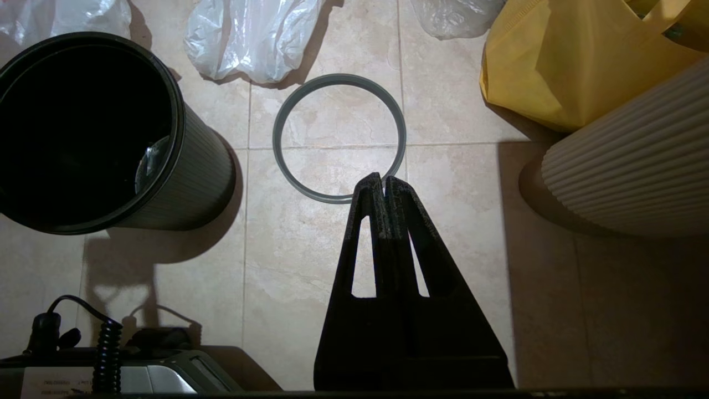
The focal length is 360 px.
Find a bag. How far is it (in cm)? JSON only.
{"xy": [250, 40], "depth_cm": 64.7}
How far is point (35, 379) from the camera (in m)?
0.40
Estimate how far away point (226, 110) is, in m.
0.71
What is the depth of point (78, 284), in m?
0.66
